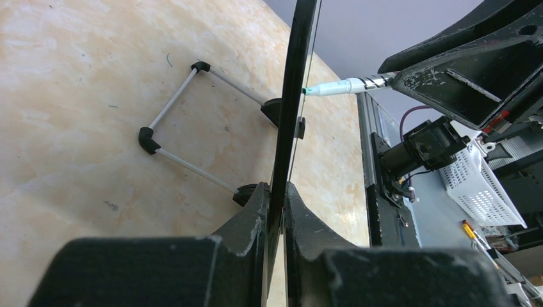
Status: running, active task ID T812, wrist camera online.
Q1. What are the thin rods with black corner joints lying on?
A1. The beige, marble-like surface

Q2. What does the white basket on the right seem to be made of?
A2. Plastic

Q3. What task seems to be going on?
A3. Handling a marker with robot grippers

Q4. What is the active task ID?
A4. The active task ID is T812.

Q5. Which is closer to where the photo was taken from, the marker at pixel x=339, y=86 or point x=197, y=214?
A5. the marker at pixel x=339, y=86

